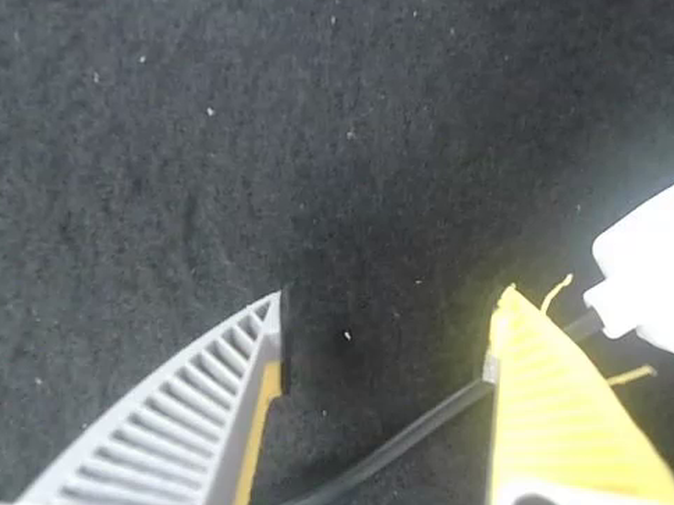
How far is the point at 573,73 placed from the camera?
0.143m

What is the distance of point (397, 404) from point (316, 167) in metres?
0.056

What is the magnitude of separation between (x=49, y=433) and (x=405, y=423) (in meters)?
0.076

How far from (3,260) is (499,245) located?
108 mm

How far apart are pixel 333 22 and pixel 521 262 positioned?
68mm

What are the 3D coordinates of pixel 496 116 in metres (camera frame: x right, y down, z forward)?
(0.036, -0.031, 0.142)

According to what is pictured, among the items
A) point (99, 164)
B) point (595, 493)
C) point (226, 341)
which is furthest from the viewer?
point (99, 164)

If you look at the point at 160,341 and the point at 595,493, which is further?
the point at 160,341

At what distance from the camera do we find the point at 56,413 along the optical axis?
5.45 inches

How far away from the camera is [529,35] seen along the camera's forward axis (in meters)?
0.142

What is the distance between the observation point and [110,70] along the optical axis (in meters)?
0.136

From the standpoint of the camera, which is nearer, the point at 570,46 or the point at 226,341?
the point at 226,341

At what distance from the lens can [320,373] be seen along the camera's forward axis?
0.464ft

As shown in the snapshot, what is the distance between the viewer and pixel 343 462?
5.61 inches

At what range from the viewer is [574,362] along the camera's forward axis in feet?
0.313

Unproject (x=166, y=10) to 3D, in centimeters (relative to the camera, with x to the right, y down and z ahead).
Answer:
(-3.7, -5.3, 13.7)

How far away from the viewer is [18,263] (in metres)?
0.137

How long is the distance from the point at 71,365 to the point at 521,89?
0.116 meters

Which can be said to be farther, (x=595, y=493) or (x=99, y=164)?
(x=99, y=164)

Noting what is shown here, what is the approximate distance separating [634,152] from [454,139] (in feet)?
0.139

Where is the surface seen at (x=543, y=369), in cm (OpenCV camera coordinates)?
(3.1, 1.8, 9.6)

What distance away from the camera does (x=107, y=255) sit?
0.452 feet

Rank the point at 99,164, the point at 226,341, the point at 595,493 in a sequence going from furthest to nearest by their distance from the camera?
the point at 99,164, the point at 226,341, the point at 595,493
